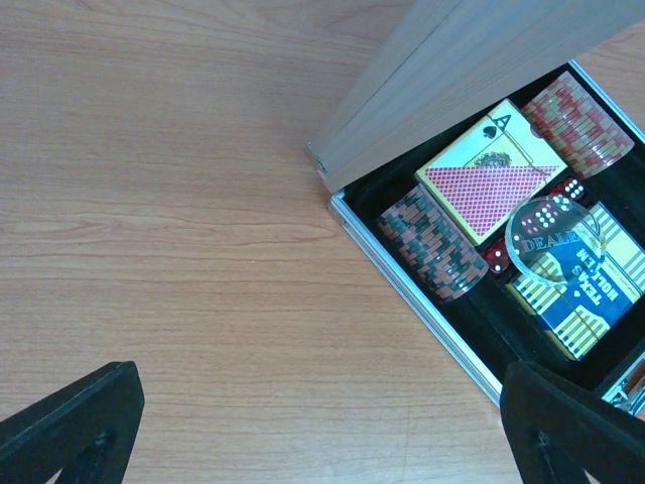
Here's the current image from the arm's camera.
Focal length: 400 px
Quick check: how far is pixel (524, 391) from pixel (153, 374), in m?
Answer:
0.226 metres
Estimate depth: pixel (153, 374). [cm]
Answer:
24.8 centimetres
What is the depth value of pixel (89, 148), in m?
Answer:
0.270 metres
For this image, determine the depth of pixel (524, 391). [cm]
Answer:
8.6 centimetres
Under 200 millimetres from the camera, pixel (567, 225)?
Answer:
no
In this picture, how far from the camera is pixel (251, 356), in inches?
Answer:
10.1 inches
